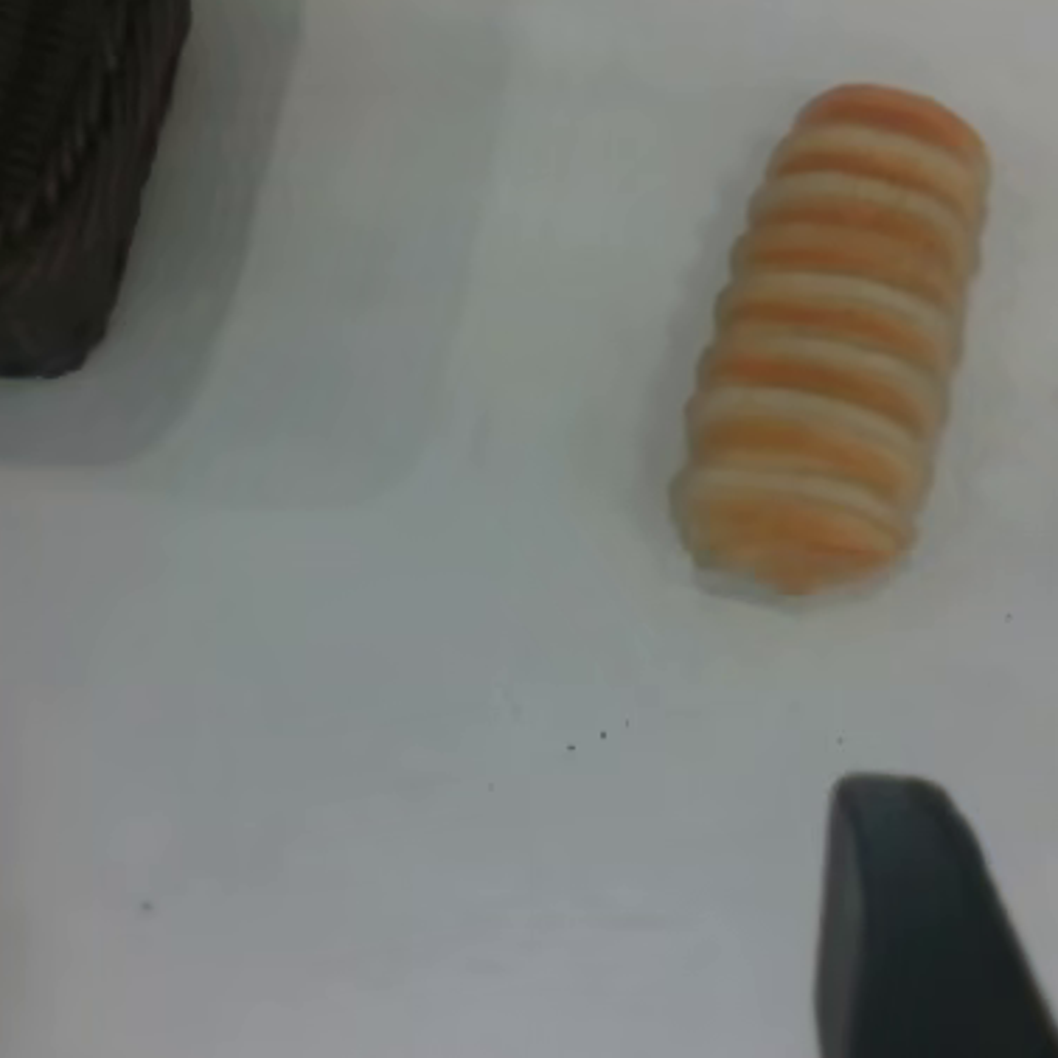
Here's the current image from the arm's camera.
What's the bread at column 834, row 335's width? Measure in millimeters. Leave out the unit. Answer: 63
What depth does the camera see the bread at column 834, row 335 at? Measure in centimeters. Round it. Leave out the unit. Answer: 44
